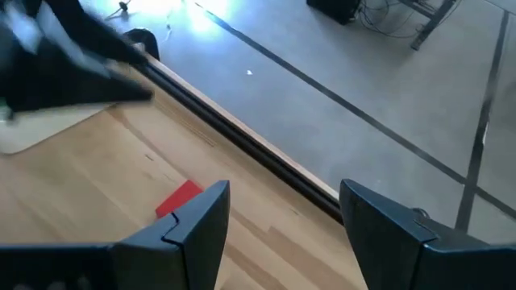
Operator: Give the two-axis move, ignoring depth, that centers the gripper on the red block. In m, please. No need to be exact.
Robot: left 0.11 m, down 0.13 m
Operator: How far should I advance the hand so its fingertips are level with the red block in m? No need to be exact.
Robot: 0.22 m
